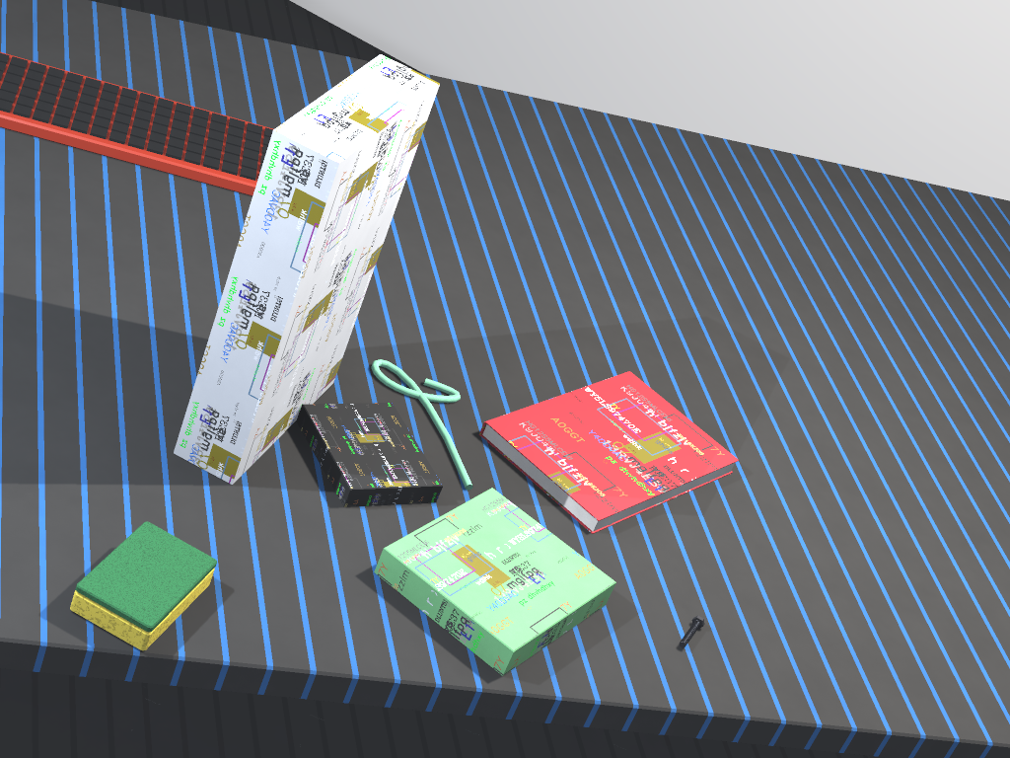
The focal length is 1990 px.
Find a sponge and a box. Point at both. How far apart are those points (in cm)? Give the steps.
Sponge: at (143, 585), depth: about 145.0 cm
Box: at (495, 579), depth: about 159.0 cm
Gap across the image: about 25.6 cm
Depth gap = 159.0 - 145.0 = 14.0 cm
Straight-line distance = sqrt(gap across the image^2 + depth gap^2) = sqrt(25.6^2 + 14.0^2) = 29.2 cm
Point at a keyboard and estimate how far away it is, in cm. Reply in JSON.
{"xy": [130, 125], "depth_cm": 200.5}
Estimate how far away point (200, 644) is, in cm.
145.9
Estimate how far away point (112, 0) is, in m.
3.901
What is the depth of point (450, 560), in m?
1.591
